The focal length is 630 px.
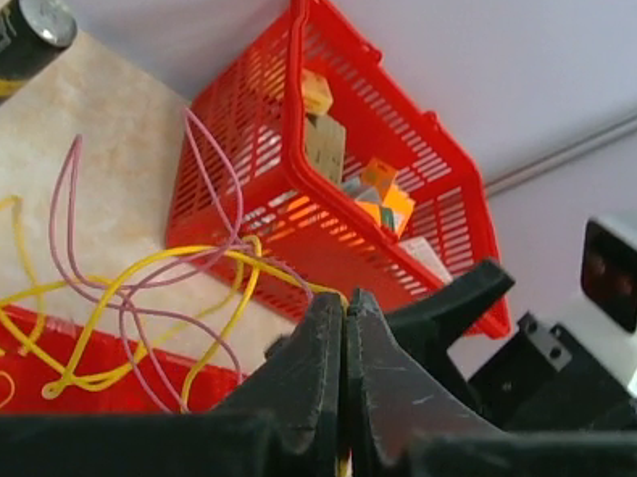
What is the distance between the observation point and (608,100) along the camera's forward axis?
981mm

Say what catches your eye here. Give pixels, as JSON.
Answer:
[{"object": "thin red-pink cable", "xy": [71, 216]}, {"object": "yellow-orange cable", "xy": [92, 323]}]

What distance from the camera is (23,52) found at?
531mm

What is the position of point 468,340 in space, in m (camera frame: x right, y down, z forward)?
(0.255, 0.174, 1.066)

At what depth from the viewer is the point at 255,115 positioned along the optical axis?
2.314ft

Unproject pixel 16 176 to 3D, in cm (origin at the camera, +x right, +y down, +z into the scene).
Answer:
(-29.5, -6.1, 62.4)

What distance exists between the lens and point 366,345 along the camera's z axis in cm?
10.7

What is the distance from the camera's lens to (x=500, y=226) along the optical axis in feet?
3.64

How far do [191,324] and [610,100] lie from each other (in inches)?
28.92

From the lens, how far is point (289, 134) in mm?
604

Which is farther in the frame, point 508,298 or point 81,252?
point 508,298

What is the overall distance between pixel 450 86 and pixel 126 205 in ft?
1.65

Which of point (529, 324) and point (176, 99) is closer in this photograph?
point (529, 324)

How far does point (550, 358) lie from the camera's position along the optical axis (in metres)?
0.28

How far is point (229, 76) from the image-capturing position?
818mm

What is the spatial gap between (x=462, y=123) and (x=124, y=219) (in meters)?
0.56

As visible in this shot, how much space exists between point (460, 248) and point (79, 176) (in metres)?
0.55

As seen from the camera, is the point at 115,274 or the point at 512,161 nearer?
the point at 115,274
